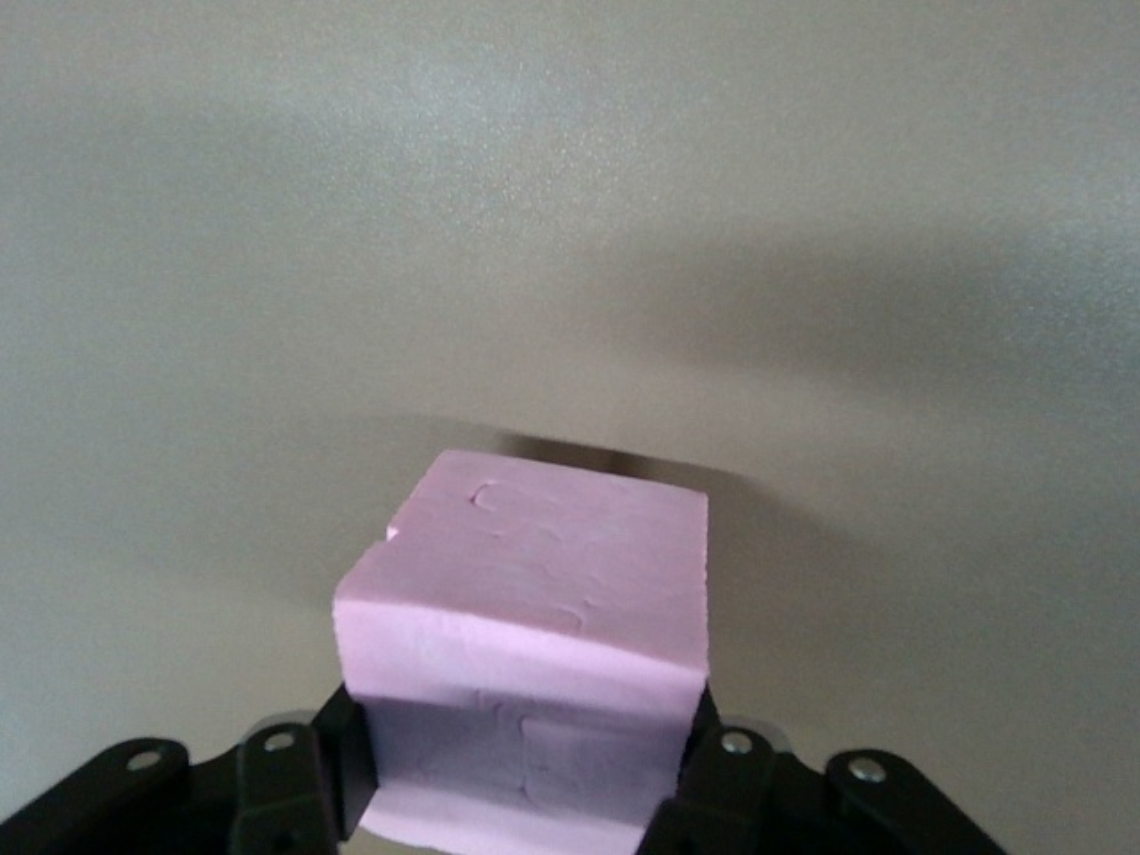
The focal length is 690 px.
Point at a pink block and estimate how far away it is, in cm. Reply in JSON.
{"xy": [524, 624], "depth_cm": 11.0}
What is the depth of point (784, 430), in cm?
17.6
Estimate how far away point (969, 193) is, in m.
0.15
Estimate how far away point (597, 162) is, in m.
0.17
